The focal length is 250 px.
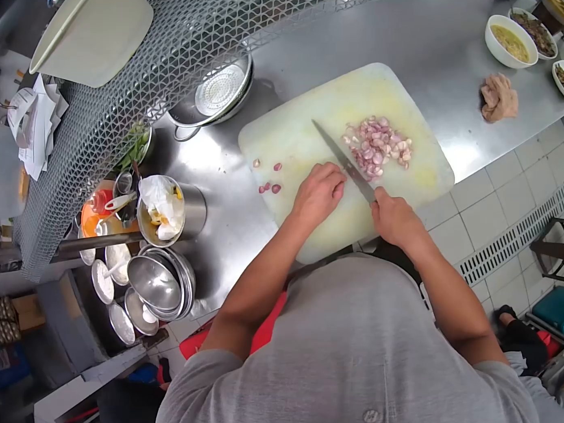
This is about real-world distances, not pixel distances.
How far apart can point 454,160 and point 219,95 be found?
1.878ft

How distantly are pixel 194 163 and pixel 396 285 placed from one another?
544 mm

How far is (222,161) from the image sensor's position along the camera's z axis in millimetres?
602

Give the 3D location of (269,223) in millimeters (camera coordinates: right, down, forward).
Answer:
(-29, 26, 565)

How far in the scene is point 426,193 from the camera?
0.451 m

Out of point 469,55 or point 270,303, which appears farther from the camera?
point 469,55

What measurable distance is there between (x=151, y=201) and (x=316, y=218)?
381 mm

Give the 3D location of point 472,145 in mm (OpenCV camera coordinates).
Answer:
(431, -159, 443)

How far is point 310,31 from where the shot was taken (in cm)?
54.3

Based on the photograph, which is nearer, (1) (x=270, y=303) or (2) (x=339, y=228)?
(1) (x=270, y=303)

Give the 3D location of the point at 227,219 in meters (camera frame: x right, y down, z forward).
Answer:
(-0.131, 0.019, 0.590)

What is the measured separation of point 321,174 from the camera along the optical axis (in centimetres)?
45.2

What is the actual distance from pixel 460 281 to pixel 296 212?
30.5cm

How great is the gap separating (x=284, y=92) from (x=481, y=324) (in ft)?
2.050

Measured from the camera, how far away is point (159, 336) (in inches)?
60.60

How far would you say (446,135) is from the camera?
1.528ft

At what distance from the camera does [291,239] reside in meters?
0.433

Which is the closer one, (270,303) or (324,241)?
(270,303)

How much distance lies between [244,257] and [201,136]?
0.331m

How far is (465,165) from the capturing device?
1.467ft

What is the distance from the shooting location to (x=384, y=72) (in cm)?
47.6
